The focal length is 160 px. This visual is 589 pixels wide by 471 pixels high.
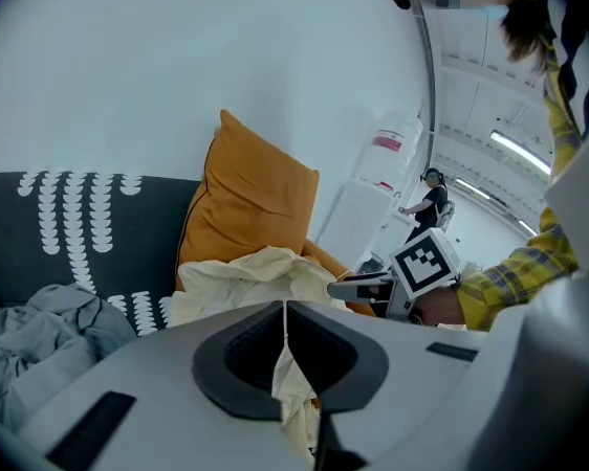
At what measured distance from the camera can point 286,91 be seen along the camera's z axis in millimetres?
383

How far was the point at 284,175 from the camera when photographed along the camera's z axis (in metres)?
0.405

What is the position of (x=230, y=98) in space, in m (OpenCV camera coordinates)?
(-0.161, -0.351, 0.302)

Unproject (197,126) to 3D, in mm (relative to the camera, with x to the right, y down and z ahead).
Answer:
(-233, -266, 291)

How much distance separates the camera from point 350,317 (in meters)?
0.081

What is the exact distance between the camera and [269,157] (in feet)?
1.203

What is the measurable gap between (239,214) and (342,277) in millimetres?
344

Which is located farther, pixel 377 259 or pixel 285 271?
pixel 377 259

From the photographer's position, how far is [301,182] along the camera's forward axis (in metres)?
0.456

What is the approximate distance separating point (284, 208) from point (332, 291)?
0.245 meters

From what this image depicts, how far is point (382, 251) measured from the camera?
1.667 metres

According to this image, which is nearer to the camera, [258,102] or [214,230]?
[214,230]

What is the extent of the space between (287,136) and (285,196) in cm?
24.6

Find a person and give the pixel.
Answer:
(432, 202)

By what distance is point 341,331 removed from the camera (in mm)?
69

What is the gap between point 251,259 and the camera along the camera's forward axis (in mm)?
347

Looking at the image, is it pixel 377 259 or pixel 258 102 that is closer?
pixel 258 102

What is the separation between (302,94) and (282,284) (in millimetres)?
593
